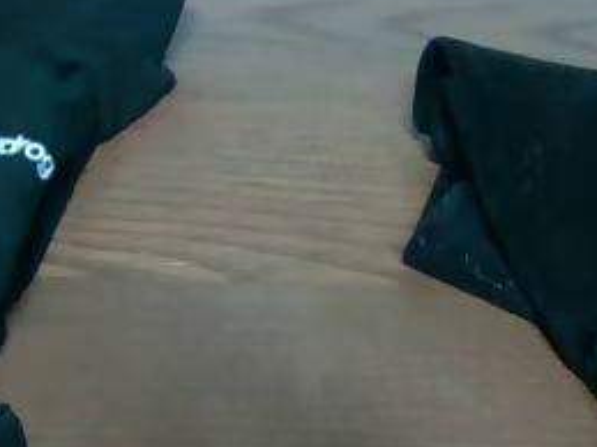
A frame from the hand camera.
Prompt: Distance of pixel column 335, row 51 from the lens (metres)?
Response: That's 0.483 m.

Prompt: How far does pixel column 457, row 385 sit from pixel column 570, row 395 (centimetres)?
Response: roughly 4.5 cm

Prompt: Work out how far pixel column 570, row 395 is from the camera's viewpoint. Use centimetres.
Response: Looks like 28.9 cm.

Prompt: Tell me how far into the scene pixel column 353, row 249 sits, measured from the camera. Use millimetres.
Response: 347 mm or so.

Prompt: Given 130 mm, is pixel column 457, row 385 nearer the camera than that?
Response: Nope

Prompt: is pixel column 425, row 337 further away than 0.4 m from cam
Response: Nope

